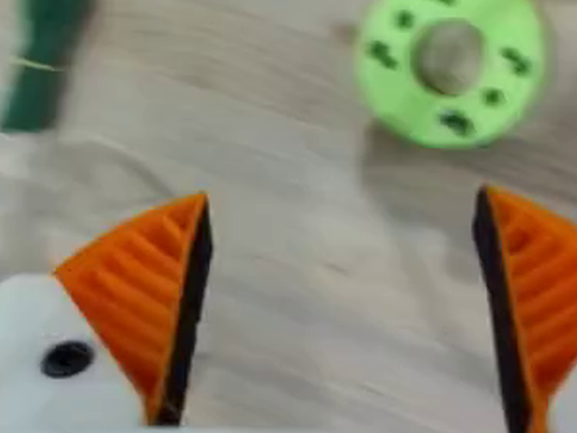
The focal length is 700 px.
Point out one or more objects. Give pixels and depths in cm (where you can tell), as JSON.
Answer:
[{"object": "vegetable", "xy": [47, 49], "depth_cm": 40.4}, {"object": "lime-green ring-shaped disc", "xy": [451, 54]}]

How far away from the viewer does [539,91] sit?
1.102 ft

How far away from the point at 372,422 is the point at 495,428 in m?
0.069

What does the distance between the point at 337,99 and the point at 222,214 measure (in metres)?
0.097

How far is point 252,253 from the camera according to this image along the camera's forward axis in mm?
408

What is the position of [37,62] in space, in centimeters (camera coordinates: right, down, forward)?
(-14.2, -8.8, 40.4)

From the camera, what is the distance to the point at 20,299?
0.554 feet

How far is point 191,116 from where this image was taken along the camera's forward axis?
40.1 centimetres

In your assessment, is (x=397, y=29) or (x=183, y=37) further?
(x=183, y=37)

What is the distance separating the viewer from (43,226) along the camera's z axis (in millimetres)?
451

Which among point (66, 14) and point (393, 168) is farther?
point (66, 14)

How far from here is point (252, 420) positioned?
1.432 feet

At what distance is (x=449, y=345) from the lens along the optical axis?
383 mm

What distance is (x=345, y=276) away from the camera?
0.393 meters

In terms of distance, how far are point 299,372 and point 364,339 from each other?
46 millimetres

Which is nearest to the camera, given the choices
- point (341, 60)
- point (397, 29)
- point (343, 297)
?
point (397, 29)

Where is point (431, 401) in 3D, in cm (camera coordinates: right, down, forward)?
(8.0, 10.3, 39.5)

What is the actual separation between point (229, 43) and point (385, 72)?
0.094 meters
